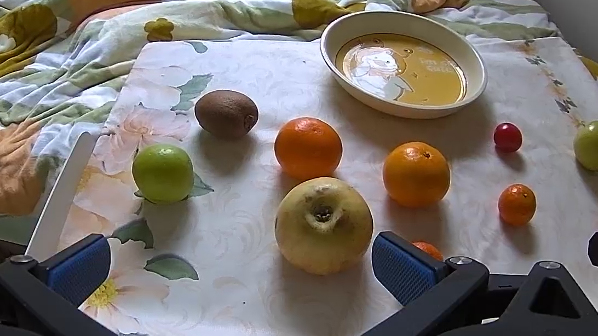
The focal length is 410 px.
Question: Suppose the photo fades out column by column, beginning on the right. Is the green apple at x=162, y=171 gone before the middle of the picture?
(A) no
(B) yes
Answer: A

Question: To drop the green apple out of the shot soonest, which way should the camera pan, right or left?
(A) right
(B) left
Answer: A

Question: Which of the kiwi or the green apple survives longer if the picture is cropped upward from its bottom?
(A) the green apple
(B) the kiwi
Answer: B

